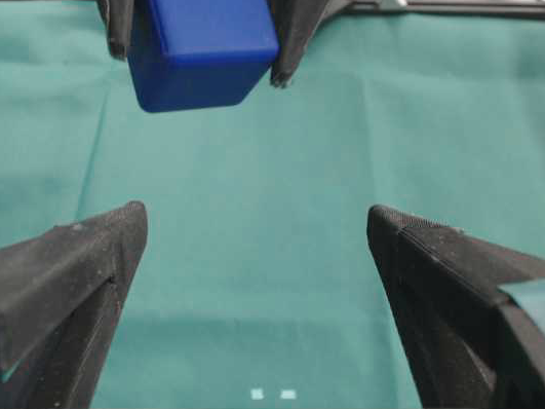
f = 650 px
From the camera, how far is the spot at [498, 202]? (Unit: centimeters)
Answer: ~52.9 centimeters
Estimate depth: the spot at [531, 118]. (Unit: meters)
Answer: ~0.588 meters
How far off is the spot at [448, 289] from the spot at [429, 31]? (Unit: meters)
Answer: ~0.576 meters
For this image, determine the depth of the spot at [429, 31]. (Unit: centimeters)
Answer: ~64.7 centimeters
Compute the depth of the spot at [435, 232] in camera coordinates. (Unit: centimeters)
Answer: ~13.6 centimeters
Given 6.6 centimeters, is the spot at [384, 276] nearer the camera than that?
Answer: No
